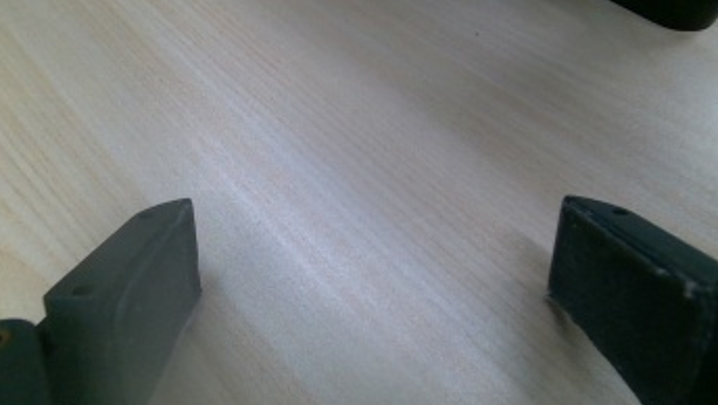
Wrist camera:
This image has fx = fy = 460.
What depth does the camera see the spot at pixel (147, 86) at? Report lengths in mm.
129 mm

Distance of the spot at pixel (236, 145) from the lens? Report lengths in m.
0.120 m

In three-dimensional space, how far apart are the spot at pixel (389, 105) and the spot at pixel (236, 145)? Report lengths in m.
0.044 m

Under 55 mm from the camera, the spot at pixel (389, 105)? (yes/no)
no

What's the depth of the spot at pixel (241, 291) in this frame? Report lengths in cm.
10.2 cm

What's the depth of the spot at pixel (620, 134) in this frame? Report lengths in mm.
125 mm

